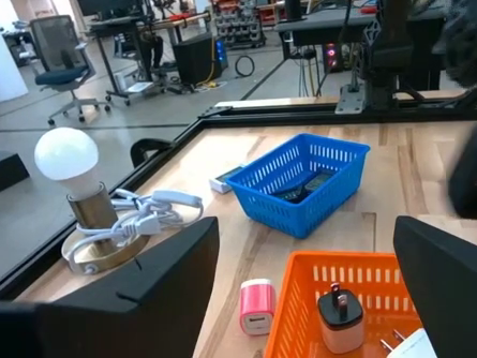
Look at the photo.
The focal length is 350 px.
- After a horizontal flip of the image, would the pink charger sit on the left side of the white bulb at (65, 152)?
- yes
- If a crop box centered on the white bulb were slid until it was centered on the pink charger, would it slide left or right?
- right
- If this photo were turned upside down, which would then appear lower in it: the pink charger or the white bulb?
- the white bulb
